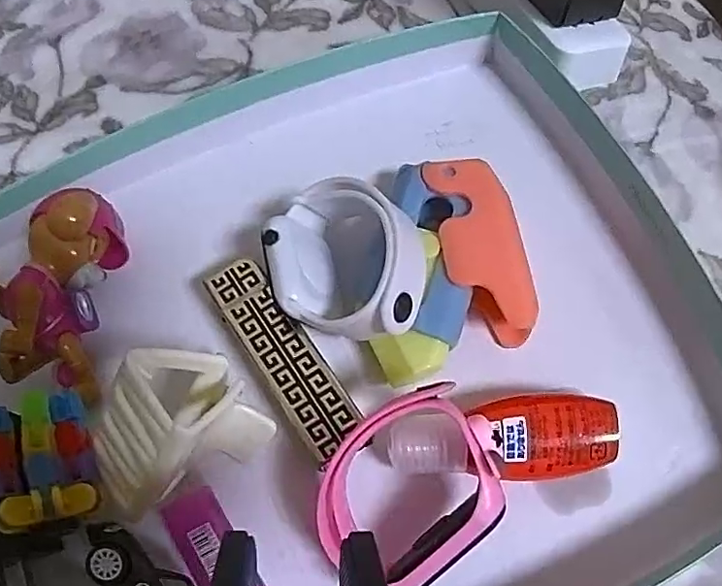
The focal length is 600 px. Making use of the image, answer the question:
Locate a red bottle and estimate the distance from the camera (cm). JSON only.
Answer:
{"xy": [551, 437], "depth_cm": 17.8}

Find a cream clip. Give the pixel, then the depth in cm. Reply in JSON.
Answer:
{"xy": [173, 437], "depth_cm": 15.0}

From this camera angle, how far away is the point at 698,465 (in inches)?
7.55

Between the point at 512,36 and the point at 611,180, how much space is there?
0.081 meters

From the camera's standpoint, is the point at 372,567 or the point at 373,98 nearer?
the point at 372,567

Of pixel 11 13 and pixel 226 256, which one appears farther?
pixel 11 13

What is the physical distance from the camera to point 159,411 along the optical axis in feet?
0.498

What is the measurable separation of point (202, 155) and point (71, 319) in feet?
0.316

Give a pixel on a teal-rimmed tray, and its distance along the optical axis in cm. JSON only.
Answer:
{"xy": [648, 213], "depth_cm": 21.4}

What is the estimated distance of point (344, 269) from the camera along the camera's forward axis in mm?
210

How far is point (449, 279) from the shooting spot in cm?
20.3

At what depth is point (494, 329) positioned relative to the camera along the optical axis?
0.210m

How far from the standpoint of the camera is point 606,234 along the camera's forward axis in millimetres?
233

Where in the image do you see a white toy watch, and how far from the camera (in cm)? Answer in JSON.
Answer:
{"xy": [346, 261], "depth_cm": 21.2}

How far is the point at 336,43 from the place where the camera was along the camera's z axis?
0.287m

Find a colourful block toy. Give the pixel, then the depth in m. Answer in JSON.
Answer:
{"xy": [36, 466], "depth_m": 0.150}

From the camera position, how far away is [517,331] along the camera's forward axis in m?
0.206

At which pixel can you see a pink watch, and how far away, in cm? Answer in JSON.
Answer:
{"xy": [376, 473], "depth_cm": 19.4}

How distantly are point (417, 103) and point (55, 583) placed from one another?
25.0 centimetres

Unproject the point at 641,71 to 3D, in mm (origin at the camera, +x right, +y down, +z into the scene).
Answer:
(151, -123, 280)

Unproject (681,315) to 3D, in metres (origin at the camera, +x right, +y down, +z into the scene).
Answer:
(0.125, 0.004, 0.209)

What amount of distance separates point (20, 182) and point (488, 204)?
7.46 inches

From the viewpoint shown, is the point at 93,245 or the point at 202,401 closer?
the point at 202,401
